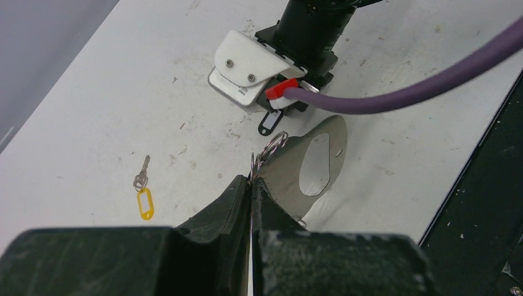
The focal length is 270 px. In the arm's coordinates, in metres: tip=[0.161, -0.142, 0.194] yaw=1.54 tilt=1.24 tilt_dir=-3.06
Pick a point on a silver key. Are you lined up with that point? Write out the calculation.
Silver key: at (140, 179)
Where the gripper would land if lowered vertically: (304, 215)
Gap right in the picture ≈ -0.251 m
Gap up in the picture ≈ 0.058 m
Picture right, in the arm's axes = (cos(yaw), sin(yaw)) = (cos(1.54), sin(1.54)) = (0.031, 1.000)
Picture up, in the arm's axes = (-sin(yaw), cos(yaw)) = (-1.000, 0.031)
Move = gap right × picture right + gap up × picture up = -0.251 × (0.031, 1.000) + 0.058 × (-1.000, 0.031) = (-0.066, -0.249) m
Goal = tip + move = (0.161, -0.142) + (-0.066, -0.249) = (0.095, -0.391) m
Length of the move = √((-0.066)² + (-0.249)²) = 0.258 m
Lined up (within 0.02 m)? 0.258 ≥ 0.02, so no
